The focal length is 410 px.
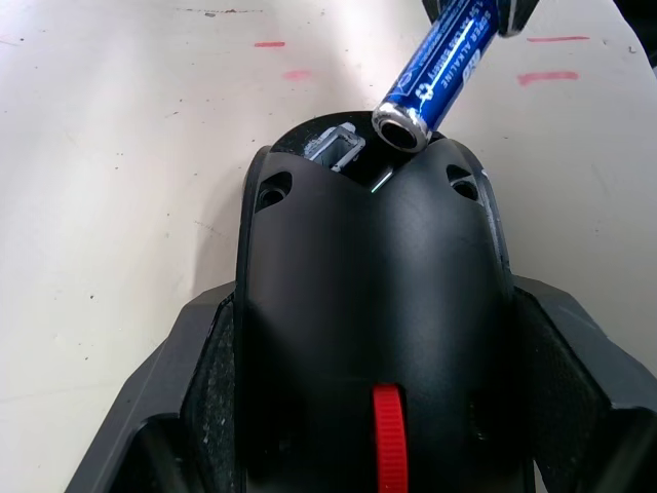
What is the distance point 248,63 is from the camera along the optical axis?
14.5 centimetres

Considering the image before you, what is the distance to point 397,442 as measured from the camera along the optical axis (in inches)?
2.46

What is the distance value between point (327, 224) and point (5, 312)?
8.9cm

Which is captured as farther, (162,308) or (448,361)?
(162,308)

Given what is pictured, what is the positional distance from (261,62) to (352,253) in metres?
0.100

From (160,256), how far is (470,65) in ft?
0.300

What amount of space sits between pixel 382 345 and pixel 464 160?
47 mm

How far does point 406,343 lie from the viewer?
0.073 meters

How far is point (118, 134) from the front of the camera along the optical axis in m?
0.131

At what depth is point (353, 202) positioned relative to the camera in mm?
84

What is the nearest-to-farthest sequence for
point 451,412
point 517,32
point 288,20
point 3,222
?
point 451,412, point 517,32, point 3,222, point 288,20

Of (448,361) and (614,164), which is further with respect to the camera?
(614,164)

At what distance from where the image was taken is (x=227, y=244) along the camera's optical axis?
111 millimetres

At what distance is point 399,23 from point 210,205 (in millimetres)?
103

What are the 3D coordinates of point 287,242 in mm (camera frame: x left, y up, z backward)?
(8, 1, -82)

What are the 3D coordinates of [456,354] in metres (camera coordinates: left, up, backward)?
(-0.024, -0.020, -0.073)

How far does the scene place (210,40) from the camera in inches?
5.95

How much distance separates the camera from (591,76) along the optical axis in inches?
5.40

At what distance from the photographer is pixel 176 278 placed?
0.106m

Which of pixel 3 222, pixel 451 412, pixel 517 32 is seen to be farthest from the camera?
pixel 3 222

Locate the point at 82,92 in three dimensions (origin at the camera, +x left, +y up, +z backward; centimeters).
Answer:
(8.6, 5.4, -14.0)

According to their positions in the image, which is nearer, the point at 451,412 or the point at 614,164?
the point at 451,412

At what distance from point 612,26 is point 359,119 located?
0.127 m
